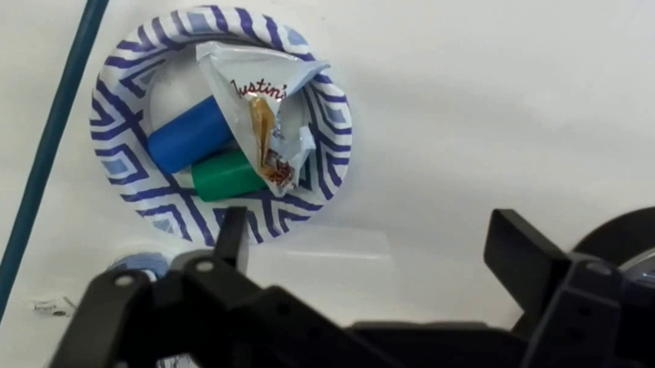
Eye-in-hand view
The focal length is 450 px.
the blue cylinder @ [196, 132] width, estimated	28 mm
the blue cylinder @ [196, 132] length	50 mm
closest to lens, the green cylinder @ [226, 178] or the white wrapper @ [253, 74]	The white wrapper
